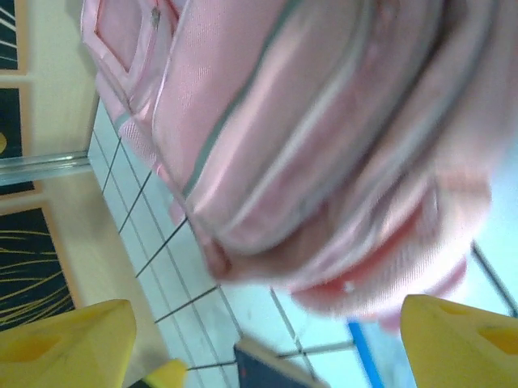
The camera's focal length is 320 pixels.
How far ahead along the tool axis is the backpack at column 324, row 137 from the TCP?
Answer:
~106 millimetres
How much lateral travel brings the tool tip in line with the backpack at column 324, row 137?
Answer:
Right: 34 millimetres
Homework: given the wrist camera view, must the robot's hand move up or down to point directly at the backpack at column 324, row 137?
Answer:
Up
